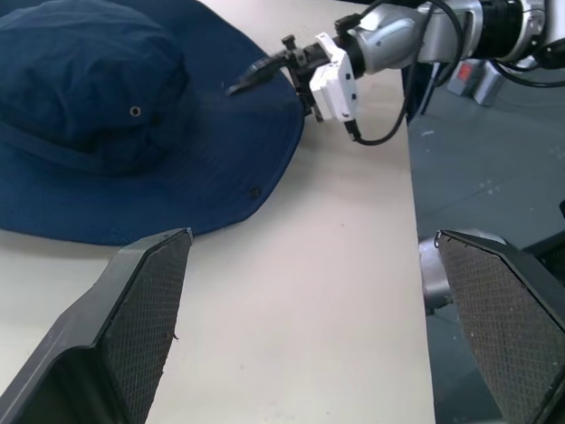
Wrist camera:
point x=444, y=11 or point x=479, y=287 farther away = Point x=444, y=11
point x=472, y=46/point x=398, y=270 closer to camera = Point x=398, y=270
point x=388, y=278 distance from viewpoint = 11.9 inches
distance between point x=388, y=278 and point x=65, y=53 = 12.3 inches
